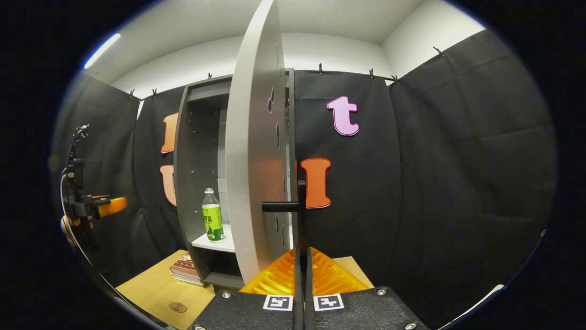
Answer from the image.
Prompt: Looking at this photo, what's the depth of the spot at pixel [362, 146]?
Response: 102.8 centimeters

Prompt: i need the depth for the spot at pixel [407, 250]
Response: 78.7 centimeters

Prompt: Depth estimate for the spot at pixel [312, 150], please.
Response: 100.7 centimeters

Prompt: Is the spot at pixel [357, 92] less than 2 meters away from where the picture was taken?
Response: yes

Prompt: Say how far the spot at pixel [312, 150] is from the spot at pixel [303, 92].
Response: 44.1 centimeters

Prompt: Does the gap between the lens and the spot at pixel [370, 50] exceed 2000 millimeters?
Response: no

